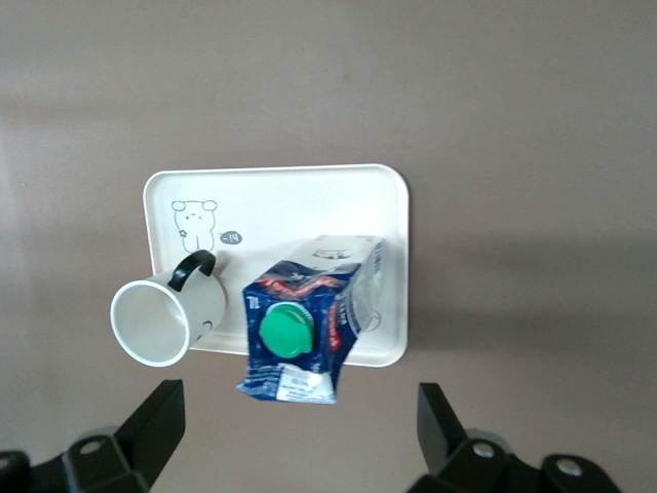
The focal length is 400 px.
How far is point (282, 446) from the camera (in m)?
0.51
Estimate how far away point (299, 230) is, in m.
0.44
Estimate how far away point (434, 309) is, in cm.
42.2
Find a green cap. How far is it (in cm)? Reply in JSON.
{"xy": [285, 326], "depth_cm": 24.0}
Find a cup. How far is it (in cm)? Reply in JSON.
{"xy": [160, 313], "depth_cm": 47.1}
